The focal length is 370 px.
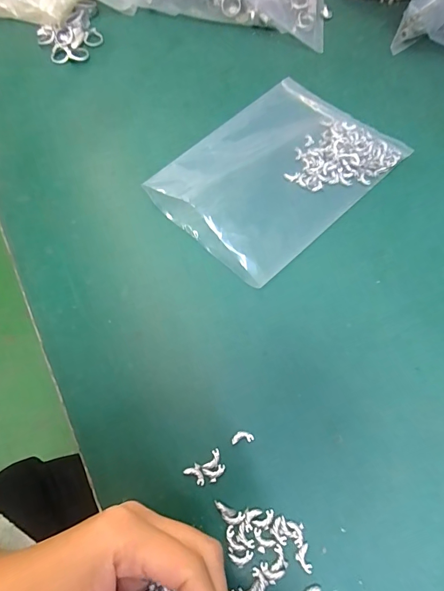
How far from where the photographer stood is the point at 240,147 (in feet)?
1.08

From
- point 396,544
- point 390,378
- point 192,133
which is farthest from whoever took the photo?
point 192,133

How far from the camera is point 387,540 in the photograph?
226mm

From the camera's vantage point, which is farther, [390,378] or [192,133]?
[192,133]

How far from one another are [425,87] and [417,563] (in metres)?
0.40

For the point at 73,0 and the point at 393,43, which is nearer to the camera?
the point at 393,43

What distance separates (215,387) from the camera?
0.866 feet

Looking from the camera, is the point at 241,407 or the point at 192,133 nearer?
the point at 241,407

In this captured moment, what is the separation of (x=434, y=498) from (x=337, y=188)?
23.9 centimetres

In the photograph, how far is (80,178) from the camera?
1.124 ft

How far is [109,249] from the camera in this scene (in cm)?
31.5

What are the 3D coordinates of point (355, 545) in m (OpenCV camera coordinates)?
(0.080, 0.151, 0.225)

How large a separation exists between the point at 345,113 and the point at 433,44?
0.454 ft

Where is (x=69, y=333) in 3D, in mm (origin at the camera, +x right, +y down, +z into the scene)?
(-117, 29, 284)

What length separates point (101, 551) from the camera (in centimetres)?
15.9

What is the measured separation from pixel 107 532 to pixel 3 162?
338mm

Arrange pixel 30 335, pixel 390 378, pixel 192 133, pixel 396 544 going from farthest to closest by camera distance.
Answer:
pixel 30 335 → pixel 192 133 → pixel 390 378 → pixel 396 544

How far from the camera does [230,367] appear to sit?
0.27m

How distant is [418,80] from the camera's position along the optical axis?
37.2 cm

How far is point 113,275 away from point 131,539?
0.19m

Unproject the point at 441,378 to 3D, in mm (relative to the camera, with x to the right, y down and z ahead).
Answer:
(153, 58, 261)

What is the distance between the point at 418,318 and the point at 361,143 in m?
0.16

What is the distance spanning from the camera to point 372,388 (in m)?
0.26
